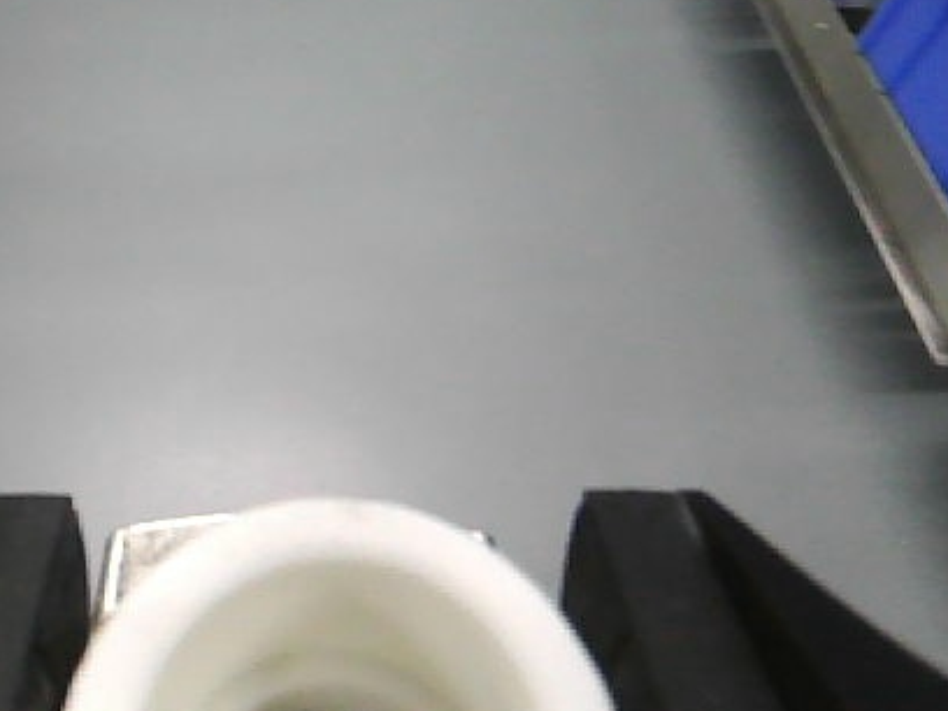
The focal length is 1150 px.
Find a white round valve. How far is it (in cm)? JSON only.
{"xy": [333, 681], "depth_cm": 12.4}
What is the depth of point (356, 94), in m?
1.70
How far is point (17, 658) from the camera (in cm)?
9.8
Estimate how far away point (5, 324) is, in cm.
144.8
